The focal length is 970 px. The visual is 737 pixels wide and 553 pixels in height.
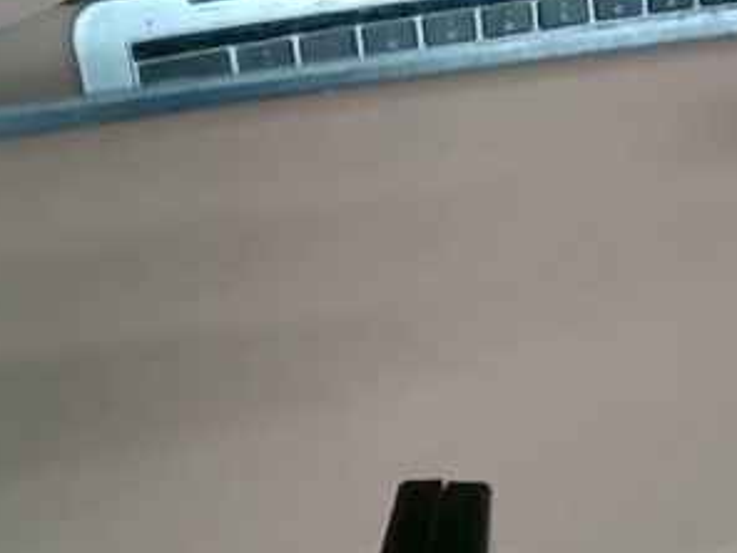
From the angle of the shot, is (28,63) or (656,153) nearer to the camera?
(28,63)

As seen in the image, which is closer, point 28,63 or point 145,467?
point 28,63

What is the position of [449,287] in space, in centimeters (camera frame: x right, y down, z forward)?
(2.9, 0.4, 34.3)

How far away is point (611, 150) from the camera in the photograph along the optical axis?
332mm

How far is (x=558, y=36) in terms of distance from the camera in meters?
0.30

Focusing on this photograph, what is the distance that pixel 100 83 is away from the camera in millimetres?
290

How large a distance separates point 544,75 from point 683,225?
0.08 metres

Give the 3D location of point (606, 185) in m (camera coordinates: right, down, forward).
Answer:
(0.085, -0.032, 0.337)

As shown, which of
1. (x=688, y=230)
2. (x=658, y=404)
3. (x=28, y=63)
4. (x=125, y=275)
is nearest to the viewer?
(x=28, y=63)

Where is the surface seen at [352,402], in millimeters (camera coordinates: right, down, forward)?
(-4, 44, 355)

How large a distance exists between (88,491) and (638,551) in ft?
0.73

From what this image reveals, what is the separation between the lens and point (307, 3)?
290 millimetres

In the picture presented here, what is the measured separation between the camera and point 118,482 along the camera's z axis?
35.2cm

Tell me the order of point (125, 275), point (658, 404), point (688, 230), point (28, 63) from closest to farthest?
point (28, 63) < point (125, 275) < point (688, 230) < point (658, 404)

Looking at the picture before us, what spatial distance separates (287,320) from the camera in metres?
0.34

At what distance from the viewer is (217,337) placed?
1.102 feet

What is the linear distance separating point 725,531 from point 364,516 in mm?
163

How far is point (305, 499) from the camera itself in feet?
1.21

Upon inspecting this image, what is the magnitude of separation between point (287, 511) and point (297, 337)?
0.233 feet

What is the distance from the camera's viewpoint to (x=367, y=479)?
371 mm

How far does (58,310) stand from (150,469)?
67 millimetres

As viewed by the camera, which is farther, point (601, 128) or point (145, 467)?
point (145, 467)

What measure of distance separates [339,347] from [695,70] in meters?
0.16
